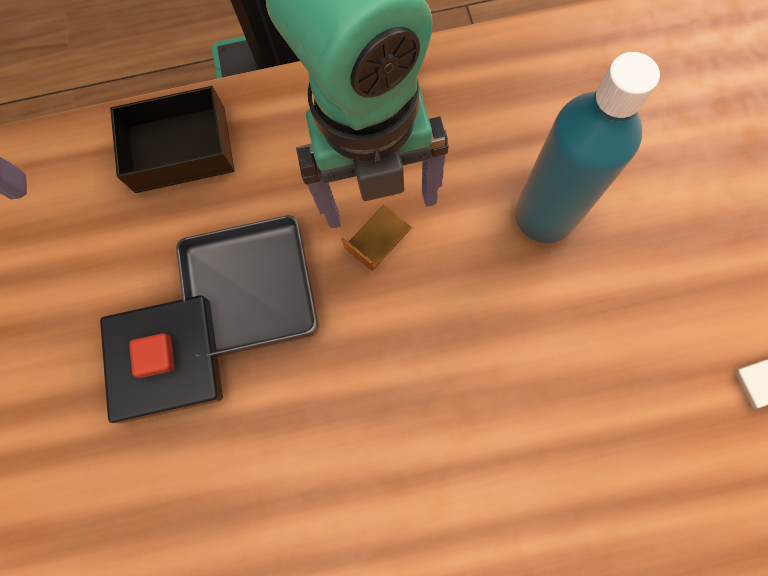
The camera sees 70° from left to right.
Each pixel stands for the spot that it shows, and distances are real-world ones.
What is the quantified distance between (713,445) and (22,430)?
2.058ft

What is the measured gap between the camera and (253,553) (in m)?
0.471

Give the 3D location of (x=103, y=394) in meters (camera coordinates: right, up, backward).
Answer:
(-0.264, -0.100, -0.513)

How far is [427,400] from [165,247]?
302 mm

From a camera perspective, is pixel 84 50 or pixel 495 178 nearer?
pixel 495 178

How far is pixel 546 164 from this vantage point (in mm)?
422

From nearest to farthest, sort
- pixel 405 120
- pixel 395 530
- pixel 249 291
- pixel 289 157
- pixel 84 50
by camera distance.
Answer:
pixel 405 120 < pixel 395 530 < pixel 249 291 < pixel 289 157 < pixel 84 50

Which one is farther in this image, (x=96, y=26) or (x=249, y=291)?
(x=96, y=26)

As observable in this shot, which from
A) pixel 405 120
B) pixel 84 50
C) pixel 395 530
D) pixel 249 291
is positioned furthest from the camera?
pixel 84 50

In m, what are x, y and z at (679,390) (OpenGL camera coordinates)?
(0.268, -0.093, -0.493)

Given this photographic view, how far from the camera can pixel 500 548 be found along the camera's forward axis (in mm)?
465

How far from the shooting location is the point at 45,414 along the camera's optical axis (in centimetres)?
51.0

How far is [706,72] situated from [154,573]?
0.727 meters

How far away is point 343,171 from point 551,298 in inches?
9.74

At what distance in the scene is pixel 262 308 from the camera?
0.525 meters

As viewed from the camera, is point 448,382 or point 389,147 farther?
point 448,382

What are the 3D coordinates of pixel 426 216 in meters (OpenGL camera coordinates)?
(0.043, 0.072, -0.547)

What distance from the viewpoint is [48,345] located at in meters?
0.527

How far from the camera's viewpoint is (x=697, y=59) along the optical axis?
1.908ft

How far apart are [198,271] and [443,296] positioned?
242 mm

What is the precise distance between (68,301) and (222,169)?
0.200 m

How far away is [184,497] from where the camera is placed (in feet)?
1.593

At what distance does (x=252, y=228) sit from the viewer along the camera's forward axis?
535mm
